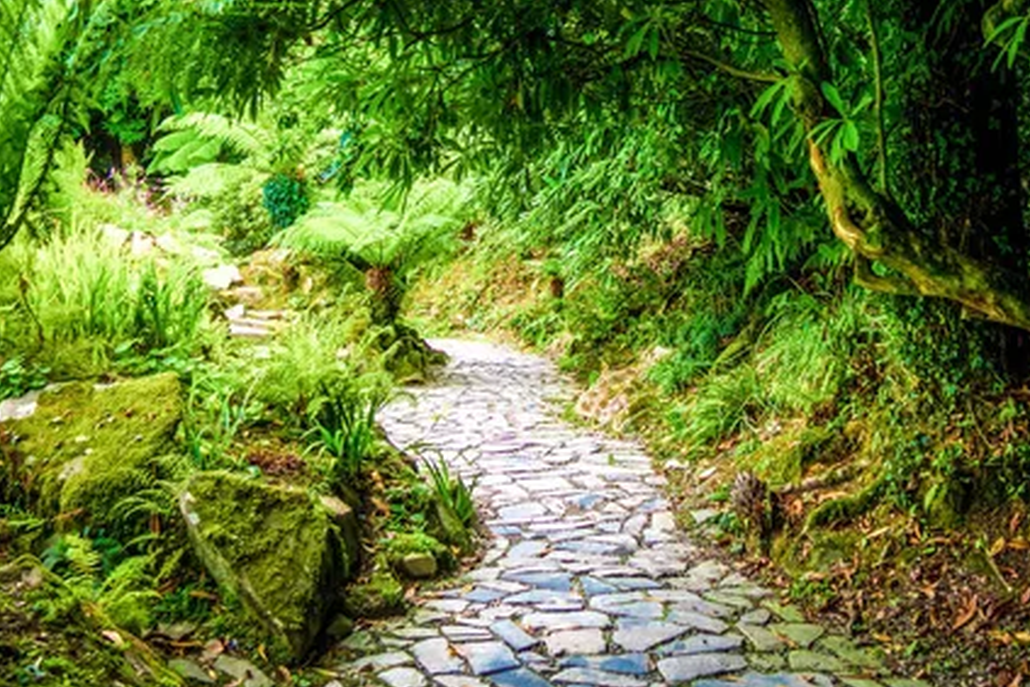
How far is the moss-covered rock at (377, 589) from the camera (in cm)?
380.7
